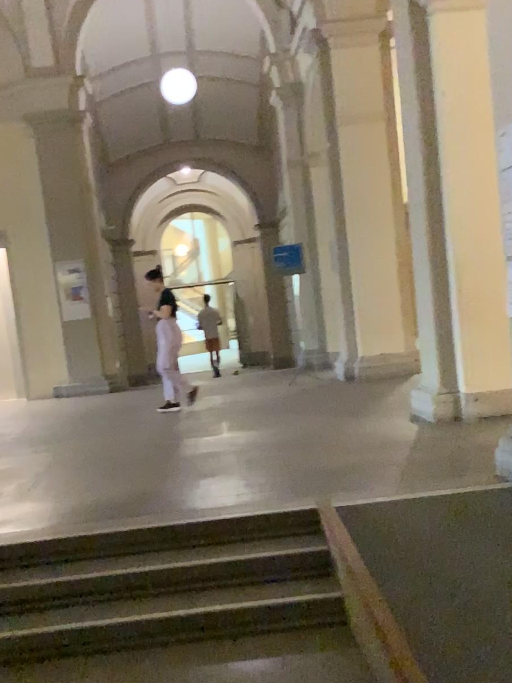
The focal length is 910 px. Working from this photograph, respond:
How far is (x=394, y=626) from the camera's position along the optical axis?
314 centimetres

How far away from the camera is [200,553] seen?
180 inches

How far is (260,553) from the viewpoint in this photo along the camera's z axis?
4.46m

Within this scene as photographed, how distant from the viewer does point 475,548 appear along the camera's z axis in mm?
3887

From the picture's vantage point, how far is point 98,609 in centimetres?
425
